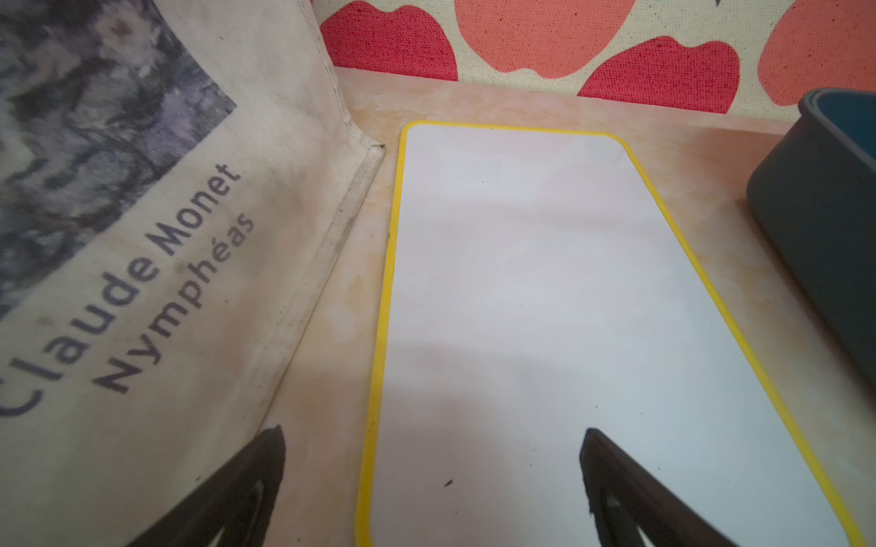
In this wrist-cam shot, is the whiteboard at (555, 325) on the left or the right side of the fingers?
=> Right
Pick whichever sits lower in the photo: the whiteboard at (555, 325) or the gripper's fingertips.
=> The gripper's fingertips
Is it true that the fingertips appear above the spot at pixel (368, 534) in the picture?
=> Yes
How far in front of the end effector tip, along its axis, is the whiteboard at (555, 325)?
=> 0.079 metres
